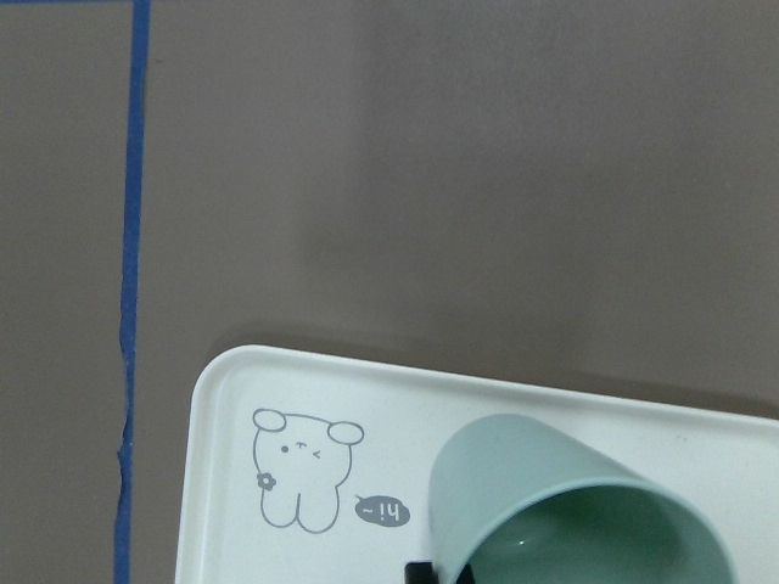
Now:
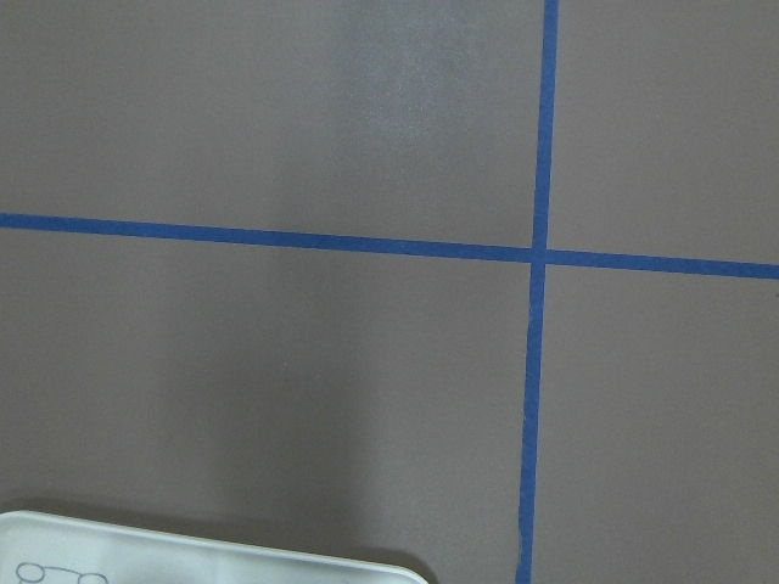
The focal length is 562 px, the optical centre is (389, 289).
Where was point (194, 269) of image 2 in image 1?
[454, 26]
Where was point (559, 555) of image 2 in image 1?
out of view
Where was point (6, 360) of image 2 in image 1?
[219, 164]
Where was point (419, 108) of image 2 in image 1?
out of view
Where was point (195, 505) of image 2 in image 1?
[467, 338]
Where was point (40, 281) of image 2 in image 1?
[254, 59]
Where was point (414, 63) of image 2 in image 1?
out of view
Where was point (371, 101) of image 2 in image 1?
out of view
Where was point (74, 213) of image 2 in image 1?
out of view
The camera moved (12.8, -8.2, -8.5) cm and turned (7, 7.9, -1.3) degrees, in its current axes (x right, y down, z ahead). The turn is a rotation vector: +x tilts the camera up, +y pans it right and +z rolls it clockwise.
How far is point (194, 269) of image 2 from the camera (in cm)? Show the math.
Match in image 1: (454, 26)
Lens distortion: small
Corrected for the turn = (454, 26) rotated by (-7, -7.9, 1.3) degrees = (380, 108)
Shift in x = 380 - 194 = 186 px
Pixels from centre = 380 - 389 = -9 px
Depth = (focal length * move right - pixels from centre * move ahead) / shift = (562 * 12.8 - (-9) * (-8.5)) / 186 = (7193.6 - 76.5) / 186 = 7117.1 / 186 = 38.3 cm
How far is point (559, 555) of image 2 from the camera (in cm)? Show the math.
Match in image 1: out of view, so can't triangulate
Depth by eye: about 36.3 cm
